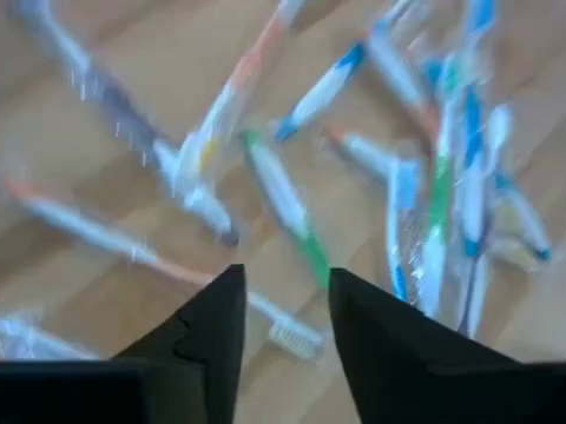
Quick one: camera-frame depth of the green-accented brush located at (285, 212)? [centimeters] around 22.6 cm
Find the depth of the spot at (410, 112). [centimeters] around 27.1 cm
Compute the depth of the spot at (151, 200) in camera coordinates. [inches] around 7.7 in
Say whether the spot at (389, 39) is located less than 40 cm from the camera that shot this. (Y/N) Y
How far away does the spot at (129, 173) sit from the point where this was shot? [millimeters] around 193 mm
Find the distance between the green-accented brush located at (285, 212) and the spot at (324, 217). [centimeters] around 2.6 cm
